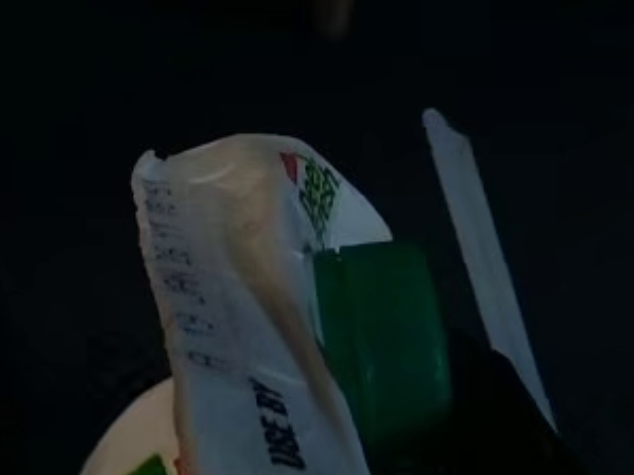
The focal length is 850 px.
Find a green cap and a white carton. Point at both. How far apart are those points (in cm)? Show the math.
Green cap: pixel (374, 336), depth: about 8.2 cm
White carton: pixel (244, 336), depth: about 7.8 cm
Gap in the image plane: about 1.2 cm
Depth gap = 8.2 - 7.8 = 0.4 cm
Total distance = sqrt(gap in the image plane^2 + depth gap^2) = sqrt(1.2^2 + 0.4^2) = 1.3 cm
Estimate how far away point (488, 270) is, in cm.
72.9
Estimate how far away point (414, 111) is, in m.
0.723
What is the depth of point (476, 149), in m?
0.730
